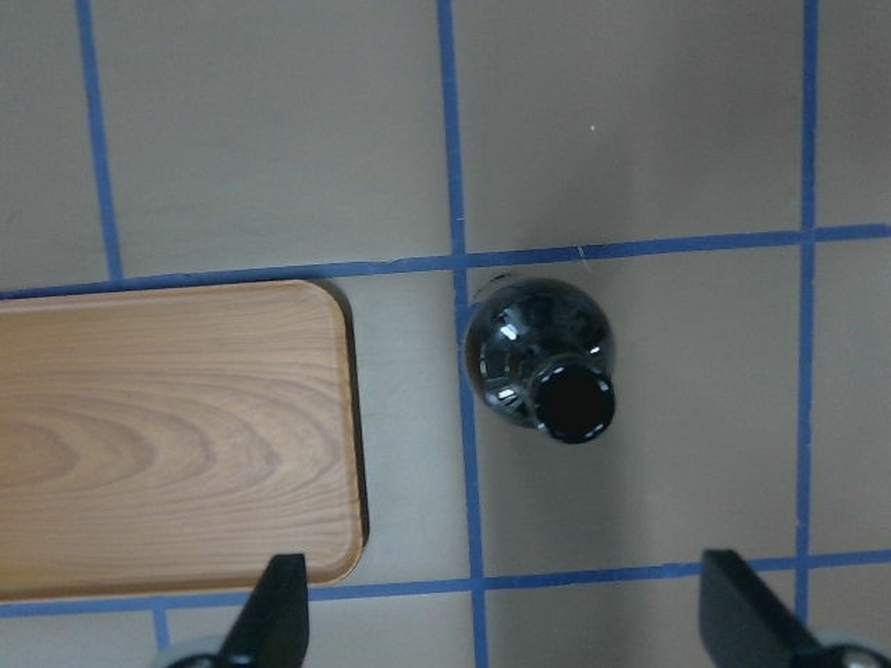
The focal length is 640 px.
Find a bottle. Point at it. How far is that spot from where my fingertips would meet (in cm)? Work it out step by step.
Where the fingertips would meet: pixel (499, 567), depth ≈ 16.0 cm
Bottle: pixel (531, 327), depth ≈ 28.9 cm
Forward = object depth - fingertip depth = 28.9 - 16.0 = 12.9 cm
Right of the fingertips ≈ 2.4 cm
Down from the fingertips ≈ -6.1 cm
Total distance = √(forward² + right² + down²) = √(12.9² + 2.4² + (-6.1)²) = 14.5 cm
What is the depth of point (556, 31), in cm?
42.9
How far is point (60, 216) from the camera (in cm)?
44.9
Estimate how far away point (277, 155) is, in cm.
44.2
